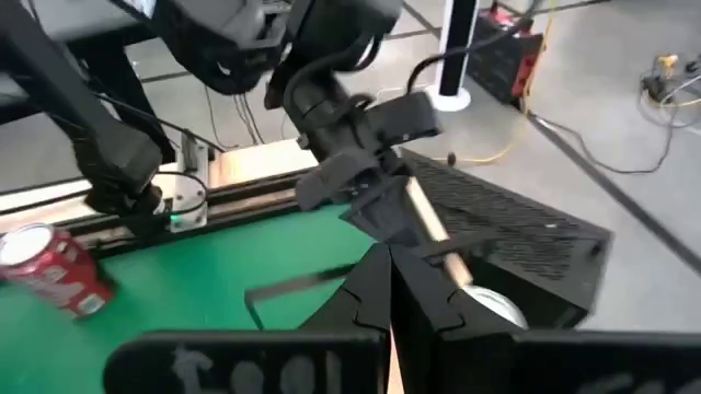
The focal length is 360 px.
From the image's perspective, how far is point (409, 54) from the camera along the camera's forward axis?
9.005ft

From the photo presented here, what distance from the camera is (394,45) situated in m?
2.855

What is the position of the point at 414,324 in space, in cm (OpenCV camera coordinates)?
(1.3, 2.6, 7.3)

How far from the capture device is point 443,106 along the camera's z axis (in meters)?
2.213

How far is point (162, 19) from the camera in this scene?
0.289 m

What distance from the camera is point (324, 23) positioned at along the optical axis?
10.68 inches

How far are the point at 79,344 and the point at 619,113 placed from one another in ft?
8.785

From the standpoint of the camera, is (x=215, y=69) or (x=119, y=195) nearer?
(x=215, y=69)

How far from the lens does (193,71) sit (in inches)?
12.18

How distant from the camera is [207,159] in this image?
1.975 ft

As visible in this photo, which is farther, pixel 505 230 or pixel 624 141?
pixel 624 141

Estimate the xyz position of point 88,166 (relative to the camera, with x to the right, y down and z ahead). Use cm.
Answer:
(-31.4, -3.8, 41.3)

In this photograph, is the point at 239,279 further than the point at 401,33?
No

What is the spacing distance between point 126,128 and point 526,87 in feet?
7.324

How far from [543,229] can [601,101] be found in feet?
6.235

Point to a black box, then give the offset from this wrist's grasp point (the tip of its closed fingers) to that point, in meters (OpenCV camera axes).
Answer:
(515, 235), offset (0.370, 0.068, 0.723)

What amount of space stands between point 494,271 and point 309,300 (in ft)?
1.693

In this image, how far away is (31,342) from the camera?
419 mm
